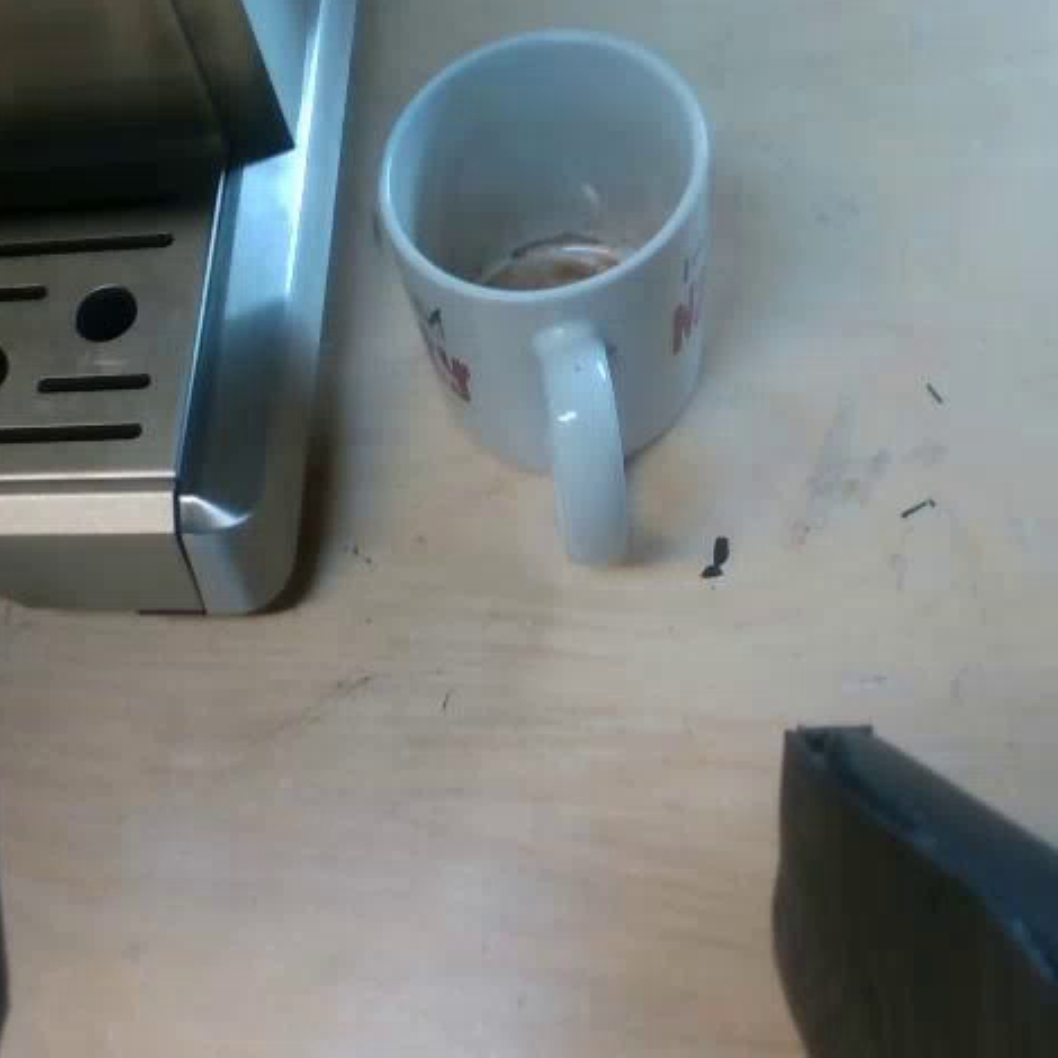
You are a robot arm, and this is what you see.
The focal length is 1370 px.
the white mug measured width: 7.8 centimeters
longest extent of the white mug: 12.0 centimeters
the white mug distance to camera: 38.6 centimeters
